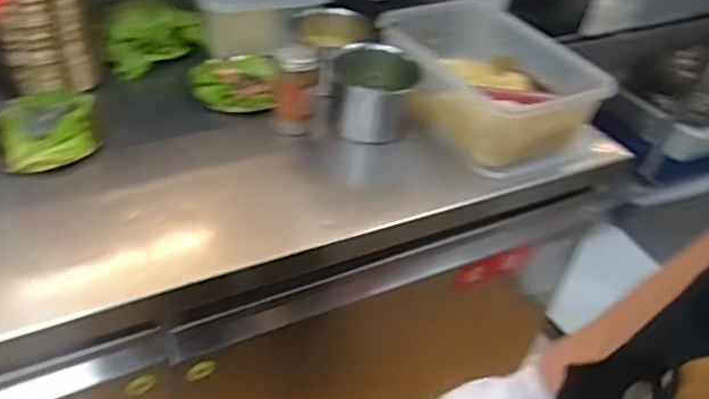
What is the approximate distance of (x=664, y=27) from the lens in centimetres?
156.7

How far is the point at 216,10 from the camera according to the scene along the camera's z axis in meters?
1.062

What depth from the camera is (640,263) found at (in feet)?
6.909

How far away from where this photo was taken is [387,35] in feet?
3.266

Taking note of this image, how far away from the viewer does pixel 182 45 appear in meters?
1.053

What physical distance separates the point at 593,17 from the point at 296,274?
99.9 centimetres

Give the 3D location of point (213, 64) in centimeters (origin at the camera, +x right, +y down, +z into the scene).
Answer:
(-23.6, -22.7, 105.4)

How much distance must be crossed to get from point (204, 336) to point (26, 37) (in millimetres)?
507

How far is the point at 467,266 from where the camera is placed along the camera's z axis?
991 mm

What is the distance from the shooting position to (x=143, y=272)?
761 mm

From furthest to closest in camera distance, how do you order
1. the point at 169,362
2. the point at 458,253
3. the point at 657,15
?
the point at 657,15, the point at 458,253, the point at 169,362

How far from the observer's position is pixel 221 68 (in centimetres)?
104.1

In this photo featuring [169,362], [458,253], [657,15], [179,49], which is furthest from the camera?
[657,15]

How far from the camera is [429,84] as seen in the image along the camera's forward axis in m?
0.944

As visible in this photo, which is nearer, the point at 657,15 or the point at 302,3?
the point at 302,3

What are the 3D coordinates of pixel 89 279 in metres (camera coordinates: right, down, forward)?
(-0.318, 0.097, 0.748)

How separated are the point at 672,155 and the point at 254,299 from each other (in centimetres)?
181.8

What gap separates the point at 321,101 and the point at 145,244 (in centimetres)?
40.0

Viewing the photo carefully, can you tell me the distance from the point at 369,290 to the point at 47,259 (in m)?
0.422

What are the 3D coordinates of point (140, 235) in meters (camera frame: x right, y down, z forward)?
(-0.261, 0.044, 0.765)

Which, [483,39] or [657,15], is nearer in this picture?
[483,39]

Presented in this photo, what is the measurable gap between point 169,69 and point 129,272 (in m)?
0.393

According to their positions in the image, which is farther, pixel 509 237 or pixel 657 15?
pixel 657 15
